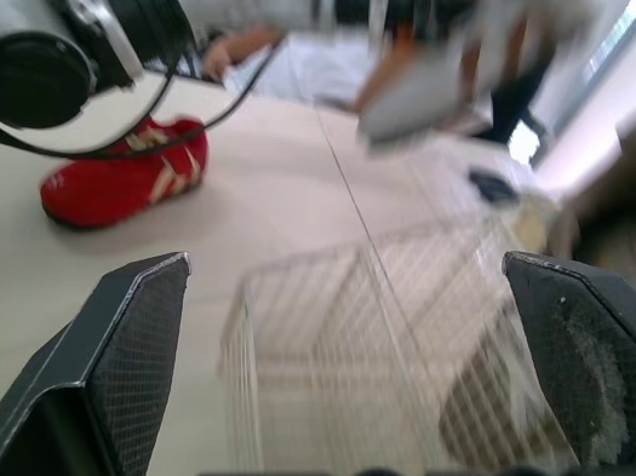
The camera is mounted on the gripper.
I need to know which is nearer the camera, the point at [337, 316] or the point at [315, 9].

the point at [315, 9]

I need to know which is nearer the camera, the point at [467, 178] or the point at [467, 385].

the point at [467, 385]

I need to know which is nearer the camera, the point at [225, 0] or the point at [366, 211].

the point at [225, 0]

How far does the point at [554, 332] lie from the point of view of this shot?

0.082 meters

Report the point-to-point distance between the point at [554, 332] and the point at [337, 316].

0.335 meters

What is the direct line distance between the point at [467, 385] and the point at [467, 178]?

0.471 meters

need distance the point at [225, 0] to the point at [315, 9]

0.059 meters

